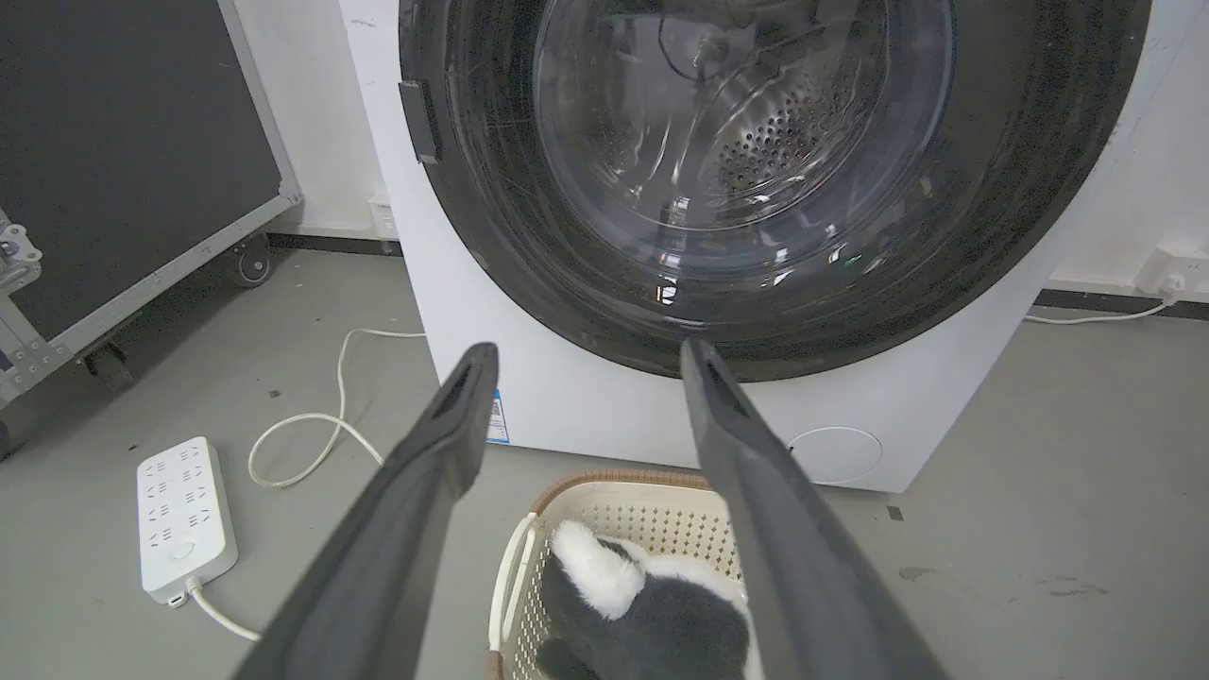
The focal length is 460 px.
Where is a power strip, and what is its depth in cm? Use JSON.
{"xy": [186, 536], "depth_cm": 54.7}
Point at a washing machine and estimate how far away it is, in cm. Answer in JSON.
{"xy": [782, 178], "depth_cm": 41.2}
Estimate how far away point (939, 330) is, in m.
0.428
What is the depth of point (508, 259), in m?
0.424
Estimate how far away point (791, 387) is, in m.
0.501
